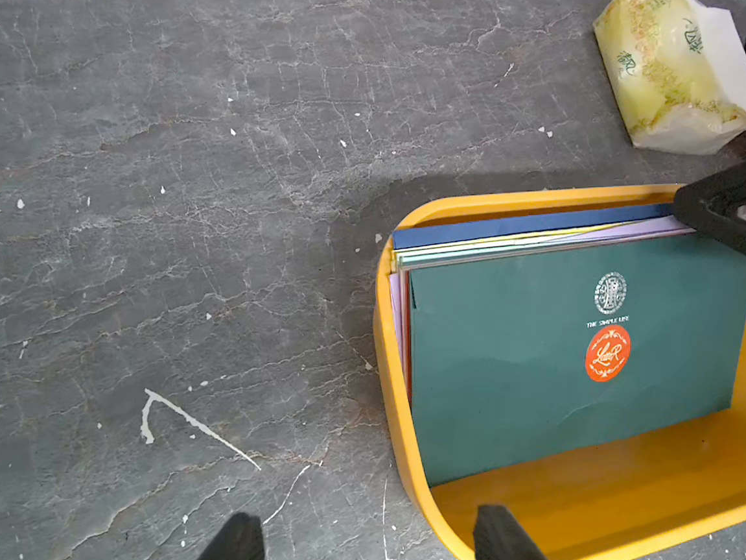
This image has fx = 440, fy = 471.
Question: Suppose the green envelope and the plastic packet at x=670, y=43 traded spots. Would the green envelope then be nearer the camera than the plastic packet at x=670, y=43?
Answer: No.

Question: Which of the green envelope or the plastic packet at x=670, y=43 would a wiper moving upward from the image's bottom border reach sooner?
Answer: The green envelope.

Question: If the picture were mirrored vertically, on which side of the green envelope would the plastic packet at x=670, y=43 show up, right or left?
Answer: Right.

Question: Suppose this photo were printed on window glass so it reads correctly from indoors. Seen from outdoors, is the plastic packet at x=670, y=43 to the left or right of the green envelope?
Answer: Left.

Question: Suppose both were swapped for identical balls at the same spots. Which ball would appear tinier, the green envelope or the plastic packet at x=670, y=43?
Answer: The plastic packet.

